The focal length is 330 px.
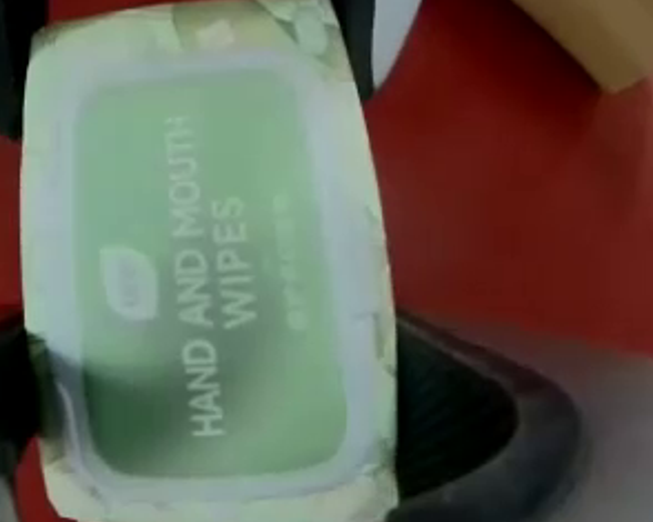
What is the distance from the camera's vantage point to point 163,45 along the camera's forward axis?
0.064 m

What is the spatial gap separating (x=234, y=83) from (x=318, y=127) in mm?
24

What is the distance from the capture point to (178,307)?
7.0cm

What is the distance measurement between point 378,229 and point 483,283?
12.9 centimetres

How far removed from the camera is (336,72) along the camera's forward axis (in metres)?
0.077

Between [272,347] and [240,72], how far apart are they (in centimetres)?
6.5

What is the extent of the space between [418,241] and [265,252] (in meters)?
0.119

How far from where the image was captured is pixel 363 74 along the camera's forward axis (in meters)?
0.097

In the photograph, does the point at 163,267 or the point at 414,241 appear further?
the point at 414,241

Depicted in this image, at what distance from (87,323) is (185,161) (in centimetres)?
4.4

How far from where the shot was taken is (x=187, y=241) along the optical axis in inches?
2.71

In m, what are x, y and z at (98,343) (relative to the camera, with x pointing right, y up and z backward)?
(-0.048, -0.022, -0.066)

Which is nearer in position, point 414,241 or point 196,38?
point 196,38

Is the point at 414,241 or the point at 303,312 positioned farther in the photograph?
the point at 414,241

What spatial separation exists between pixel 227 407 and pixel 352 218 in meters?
0.051

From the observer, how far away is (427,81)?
176 millimetres

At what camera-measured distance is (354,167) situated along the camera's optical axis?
0.080 meters

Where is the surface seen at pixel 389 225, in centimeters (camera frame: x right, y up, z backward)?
(3.1, 1.7, -17.4)

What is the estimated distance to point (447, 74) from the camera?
0.586 ft

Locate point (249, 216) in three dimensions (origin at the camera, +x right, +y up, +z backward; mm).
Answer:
(-16, 9, -72)

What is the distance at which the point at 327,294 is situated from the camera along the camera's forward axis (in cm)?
7.9
